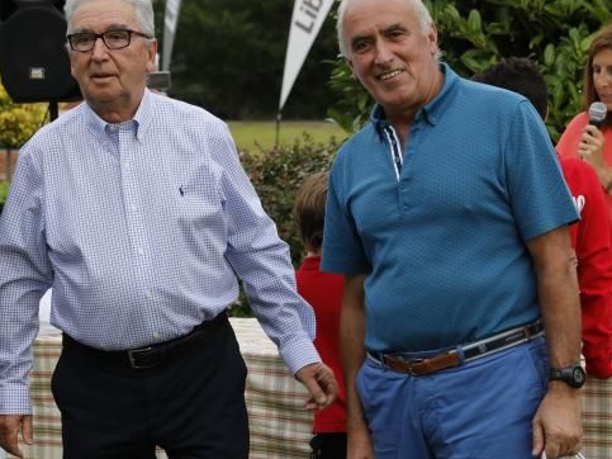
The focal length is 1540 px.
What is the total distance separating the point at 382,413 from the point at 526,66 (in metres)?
1.19

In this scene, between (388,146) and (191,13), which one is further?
(191,13)

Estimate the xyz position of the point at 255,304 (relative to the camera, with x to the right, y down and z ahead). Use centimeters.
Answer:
(-12, 18, 376)

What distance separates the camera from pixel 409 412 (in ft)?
10.7

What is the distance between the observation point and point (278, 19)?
155 feet

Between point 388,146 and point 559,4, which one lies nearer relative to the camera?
point 388,146

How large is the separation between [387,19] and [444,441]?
0.88 m

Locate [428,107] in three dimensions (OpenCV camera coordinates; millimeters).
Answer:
(253, -252, 3215)

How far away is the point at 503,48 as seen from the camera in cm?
546

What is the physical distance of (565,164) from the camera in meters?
3.63

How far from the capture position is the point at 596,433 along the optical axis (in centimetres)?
421

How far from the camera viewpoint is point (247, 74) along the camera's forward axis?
4720cm

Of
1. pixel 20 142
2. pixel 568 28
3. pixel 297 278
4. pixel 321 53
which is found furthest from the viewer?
pixel 321 53

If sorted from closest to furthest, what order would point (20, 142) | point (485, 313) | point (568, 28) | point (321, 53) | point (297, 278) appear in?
point (485, 313)
point (297, 278)
point (568, 28)
point (20, 142)
point (321, 53)

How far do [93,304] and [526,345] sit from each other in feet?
3.20

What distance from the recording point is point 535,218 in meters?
3.12

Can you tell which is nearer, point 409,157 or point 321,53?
point 409,157

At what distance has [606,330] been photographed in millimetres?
3609

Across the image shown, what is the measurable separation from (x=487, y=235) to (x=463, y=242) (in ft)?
0.17

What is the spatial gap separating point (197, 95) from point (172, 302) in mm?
44036

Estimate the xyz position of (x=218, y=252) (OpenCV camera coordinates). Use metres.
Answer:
(-0.20, 0.05, 3.60)

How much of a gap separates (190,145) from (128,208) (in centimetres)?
23

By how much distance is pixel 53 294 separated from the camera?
11.9ft
